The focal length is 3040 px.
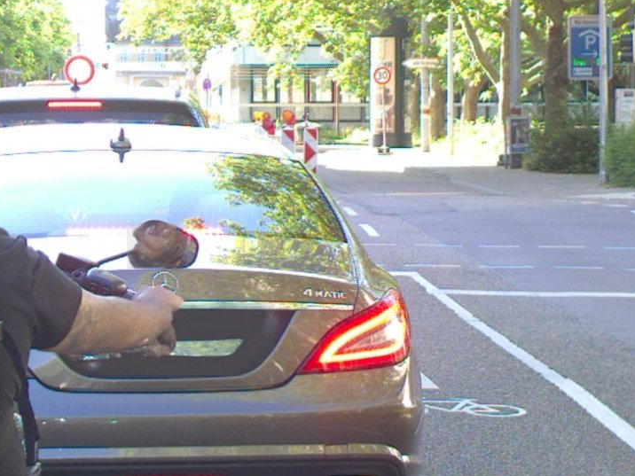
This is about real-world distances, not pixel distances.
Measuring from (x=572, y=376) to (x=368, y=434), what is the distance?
26.4 ft

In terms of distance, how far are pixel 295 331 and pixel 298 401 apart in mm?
307

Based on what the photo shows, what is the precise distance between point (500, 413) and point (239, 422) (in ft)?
19.9

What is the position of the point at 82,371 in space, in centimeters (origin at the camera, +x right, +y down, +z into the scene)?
(-41, 23, 528)

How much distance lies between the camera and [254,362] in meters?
9.21

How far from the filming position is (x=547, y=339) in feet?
65.6

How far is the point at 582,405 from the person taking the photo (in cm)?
1559

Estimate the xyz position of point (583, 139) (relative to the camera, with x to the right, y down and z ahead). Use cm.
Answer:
(625, -231, 7182)

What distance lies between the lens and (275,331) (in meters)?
9.19

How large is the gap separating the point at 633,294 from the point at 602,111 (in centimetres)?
4661

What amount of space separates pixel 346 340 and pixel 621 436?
16.9ft

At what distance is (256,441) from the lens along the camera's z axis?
9077 millimetres

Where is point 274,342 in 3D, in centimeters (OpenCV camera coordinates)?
(-13, 31, 912)

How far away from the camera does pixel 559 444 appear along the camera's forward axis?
1384 cm

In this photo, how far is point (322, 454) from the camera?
917cm

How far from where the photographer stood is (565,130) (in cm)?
7196

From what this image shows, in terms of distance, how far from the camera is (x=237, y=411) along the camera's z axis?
912cm
